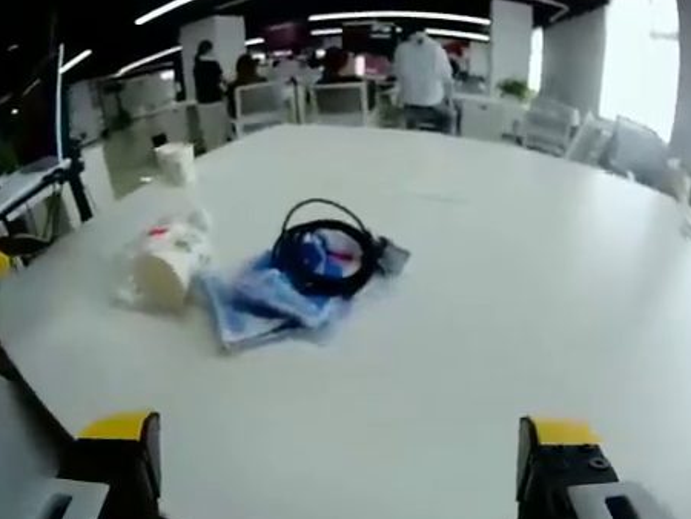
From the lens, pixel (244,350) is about 27.4 centimetres away.
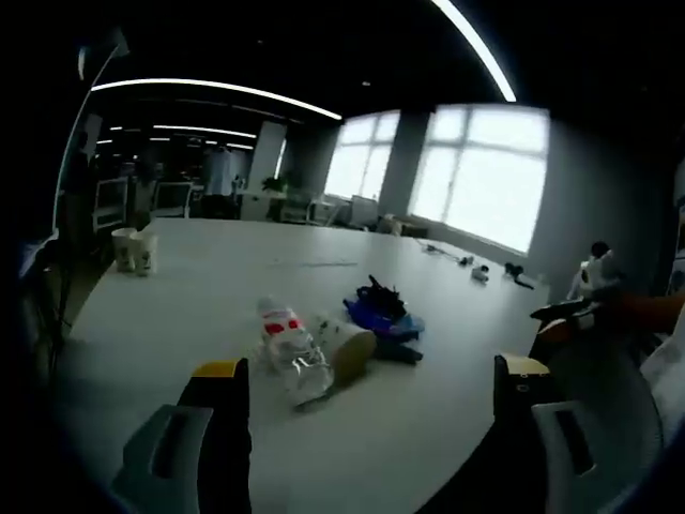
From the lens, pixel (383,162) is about 346.6 centimetres away.
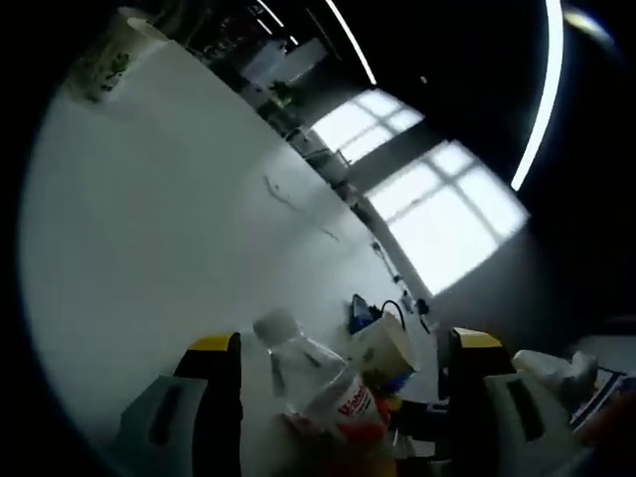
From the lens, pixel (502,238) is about 209.0 centimetres away.
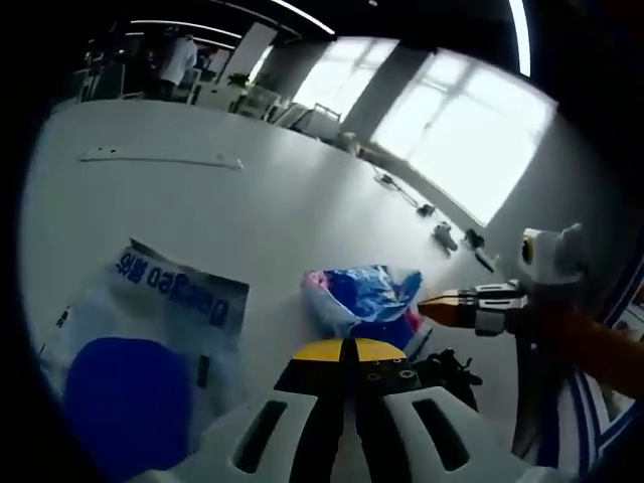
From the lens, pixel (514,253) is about 156.0 centimetres away.
